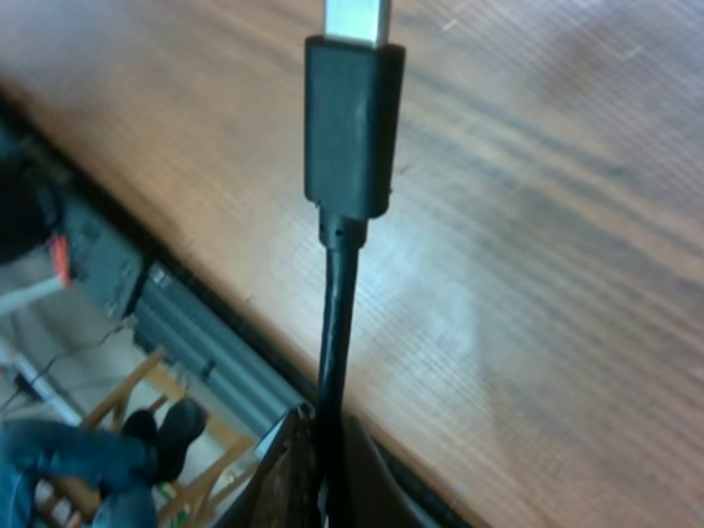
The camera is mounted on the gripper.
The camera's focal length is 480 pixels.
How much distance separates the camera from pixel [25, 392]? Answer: 252.9 cm.
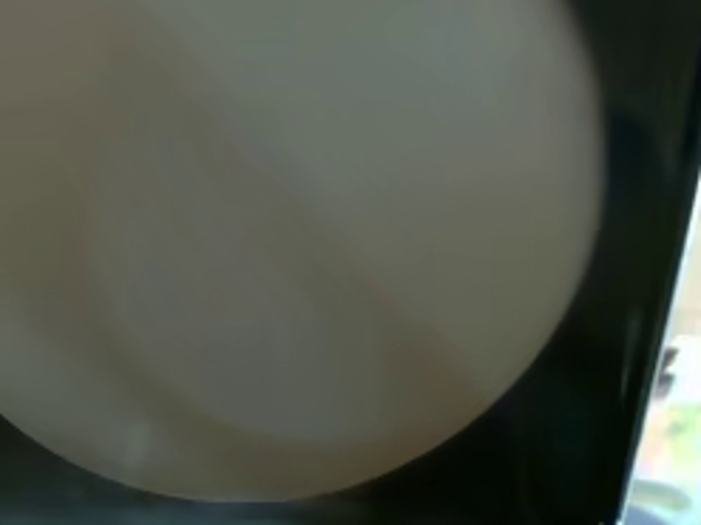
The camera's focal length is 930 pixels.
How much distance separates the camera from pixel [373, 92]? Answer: 7.2 cm.
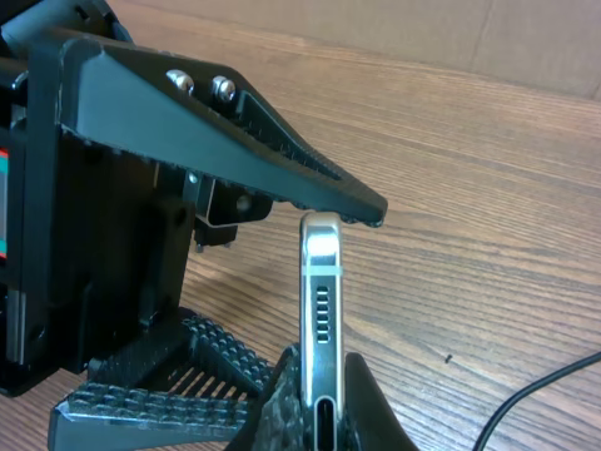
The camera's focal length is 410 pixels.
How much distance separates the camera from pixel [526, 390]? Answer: 25.1 cm.
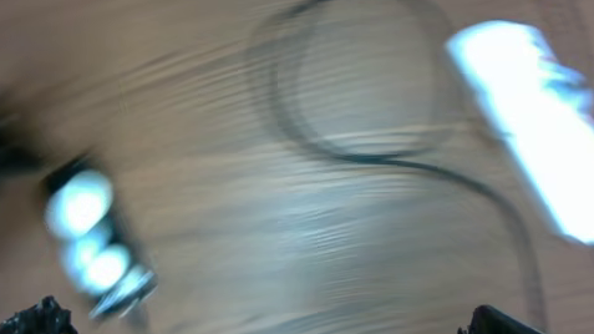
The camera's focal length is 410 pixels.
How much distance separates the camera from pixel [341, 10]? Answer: 43.5 cm.
